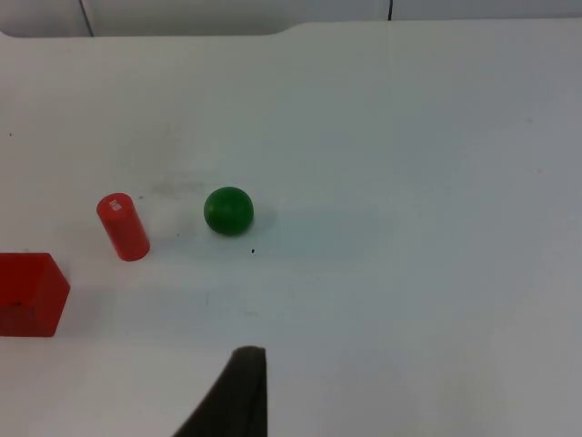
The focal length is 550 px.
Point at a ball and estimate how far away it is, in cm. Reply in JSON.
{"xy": [228, 209], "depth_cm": 47.4}
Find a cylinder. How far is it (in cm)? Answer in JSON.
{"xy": [123, 227], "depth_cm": 45.0}
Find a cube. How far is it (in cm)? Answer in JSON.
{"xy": [27, 293], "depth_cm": 40.9}
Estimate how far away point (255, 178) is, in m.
0.55
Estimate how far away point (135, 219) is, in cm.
45.7
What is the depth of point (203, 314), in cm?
44.8
